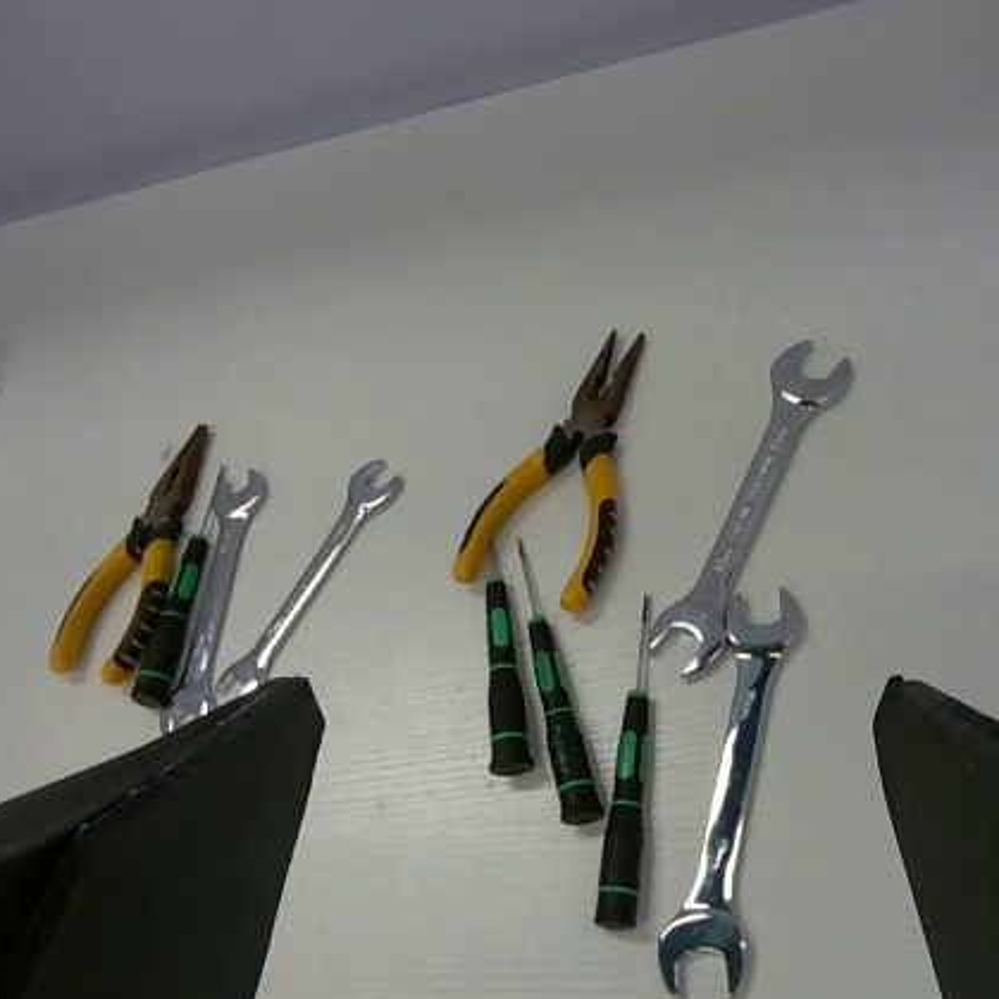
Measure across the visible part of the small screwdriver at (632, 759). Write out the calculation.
Actual span: about 13.9 cm
Edge pixels: (614, 929), (650, 607)
Apparent span = sqrt((650 - 614)^2 + (929 - 607)^2) = 324 px
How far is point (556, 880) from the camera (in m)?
0.385
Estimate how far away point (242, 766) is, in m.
0.120
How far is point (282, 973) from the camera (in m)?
0.399
